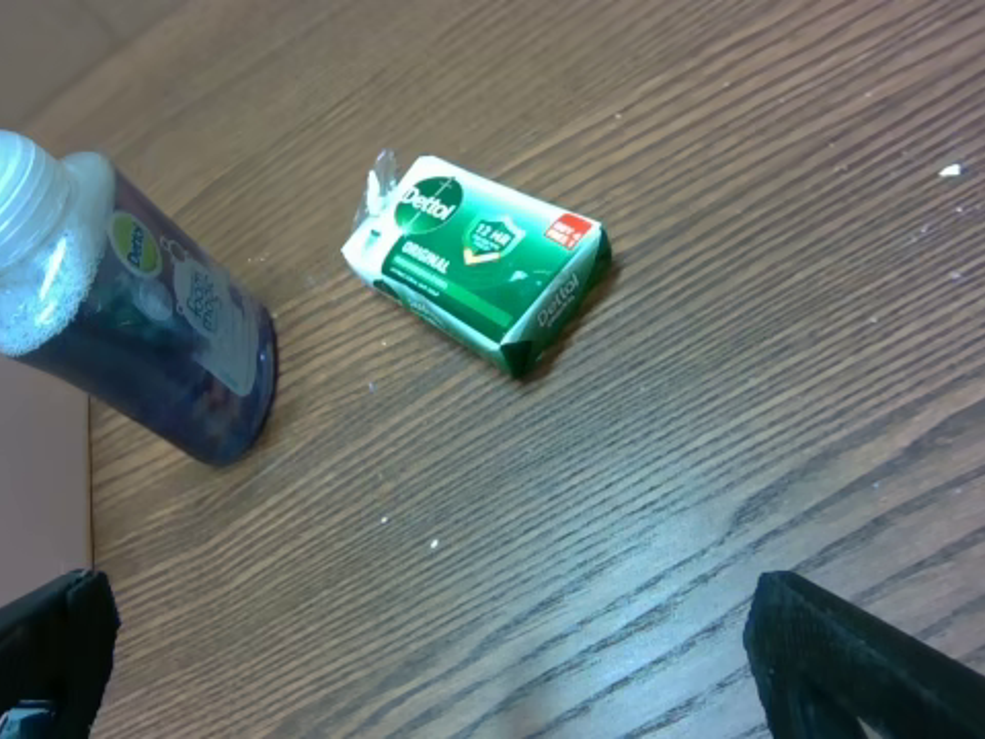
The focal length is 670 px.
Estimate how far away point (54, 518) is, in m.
0.265
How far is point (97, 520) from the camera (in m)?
0.282
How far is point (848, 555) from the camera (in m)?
0.164
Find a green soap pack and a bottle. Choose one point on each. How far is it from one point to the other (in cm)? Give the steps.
Green soap pack: at (489, 259), depth ≈ 22.1 cm
Bottle: at (109, 306), depth ≈ 20.4 cm
Difference in the image plane ≈ 12.0 cm
Depth difference = 22.1 - 20.4 = 1.7 cm
Distance = √(difference in the image plane² + depth difference²) = √(12.0² + 1.7²) = 12.1 cm
